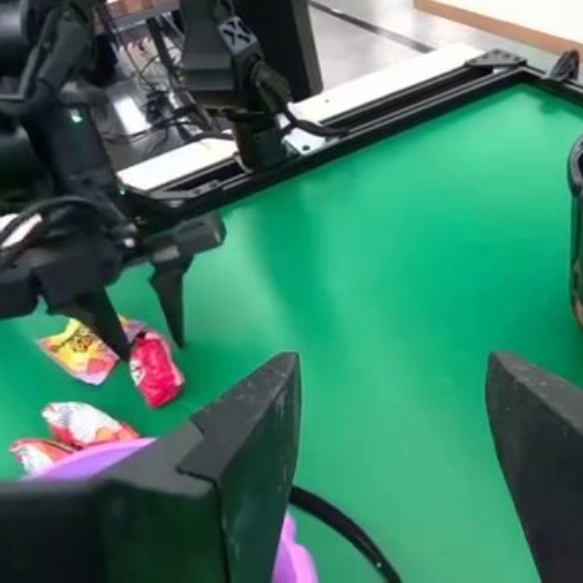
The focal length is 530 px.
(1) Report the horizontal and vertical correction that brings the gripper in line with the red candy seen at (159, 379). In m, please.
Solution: left by 0.158, down by 0.156
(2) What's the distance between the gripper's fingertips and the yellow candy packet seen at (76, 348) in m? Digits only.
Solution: 0.433
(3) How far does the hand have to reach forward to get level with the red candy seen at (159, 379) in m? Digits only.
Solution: 0.264
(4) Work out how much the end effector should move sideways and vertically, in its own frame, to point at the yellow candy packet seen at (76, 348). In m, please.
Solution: left by 0.249, down by 0.157
